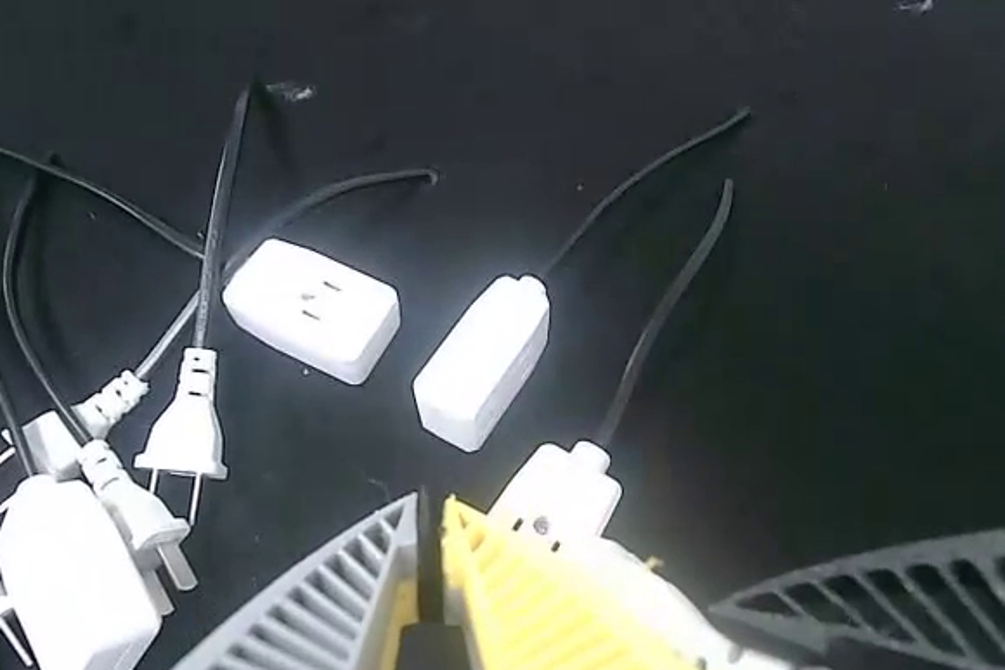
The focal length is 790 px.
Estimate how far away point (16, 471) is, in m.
0.231
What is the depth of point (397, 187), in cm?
28.7
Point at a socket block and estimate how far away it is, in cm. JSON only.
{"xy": [314, 307], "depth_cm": 24.3}
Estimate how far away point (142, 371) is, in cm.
24.1
